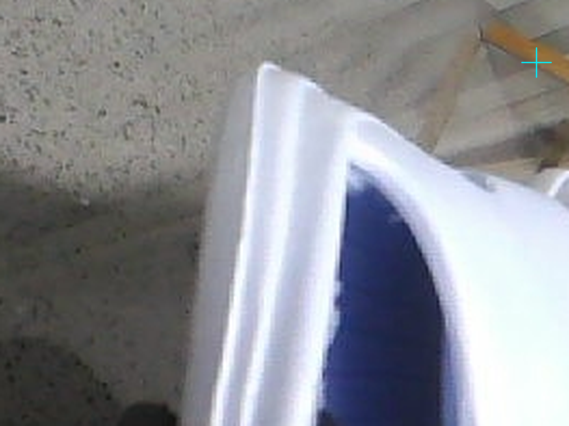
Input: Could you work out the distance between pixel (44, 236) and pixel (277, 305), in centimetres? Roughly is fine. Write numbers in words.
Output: Nineteen centimetres
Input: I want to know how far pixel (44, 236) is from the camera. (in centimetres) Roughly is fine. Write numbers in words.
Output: Twenty-eight centimetres
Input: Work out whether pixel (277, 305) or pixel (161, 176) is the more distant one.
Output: Pixel (161, 176)
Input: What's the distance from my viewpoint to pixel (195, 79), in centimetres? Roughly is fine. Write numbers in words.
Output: Forty centimetres
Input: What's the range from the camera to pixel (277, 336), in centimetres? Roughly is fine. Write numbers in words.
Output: Eleven centimetres
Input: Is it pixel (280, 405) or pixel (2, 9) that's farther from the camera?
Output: Pixel (2, 9)
